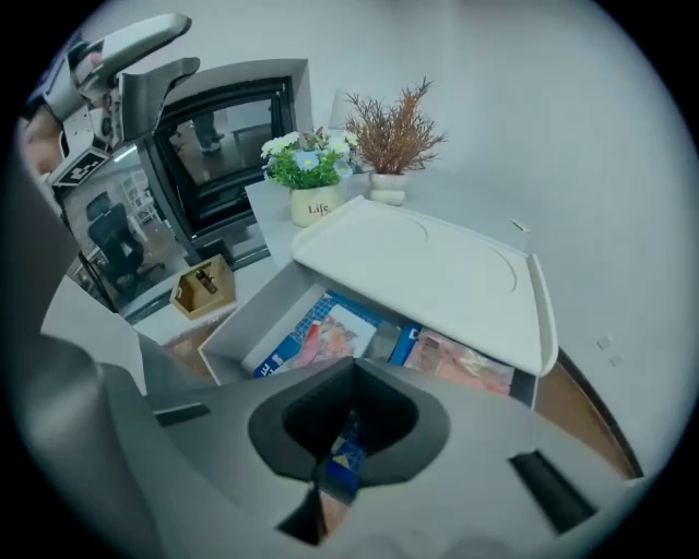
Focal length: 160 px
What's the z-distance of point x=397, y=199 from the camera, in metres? 0.382
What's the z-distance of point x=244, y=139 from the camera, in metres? 0.976
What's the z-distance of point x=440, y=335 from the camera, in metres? 0.104
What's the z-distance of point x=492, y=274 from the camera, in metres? 0.128
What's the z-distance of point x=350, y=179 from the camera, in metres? 0.595
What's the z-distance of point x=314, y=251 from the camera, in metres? 0.155
